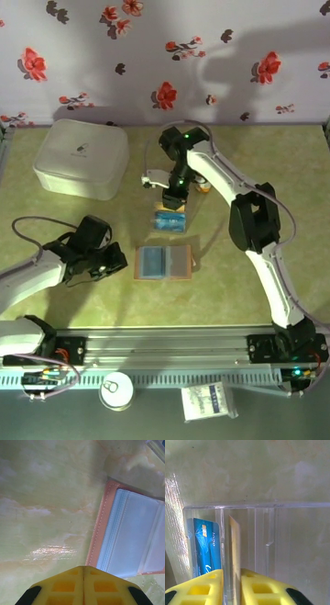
The blue credit card at [205, 546], left of the hand or right of it? left
If we only count the gripper's forward direction, how far is the blue credit card at [205, 546] from the fingertips (metres)? Number only. 0.035
